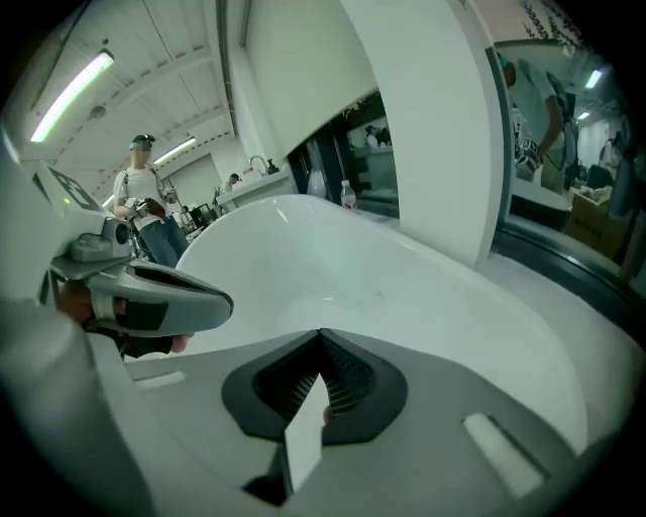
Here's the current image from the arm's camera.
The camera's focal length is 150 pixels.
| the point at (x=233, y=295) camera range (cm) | 67.6 |
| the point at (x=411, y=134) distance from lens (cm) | 22.9 |
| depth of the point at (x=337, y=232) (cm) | 57.9 |
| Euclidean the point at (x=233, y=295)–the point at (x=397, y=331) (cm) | 72.2 |
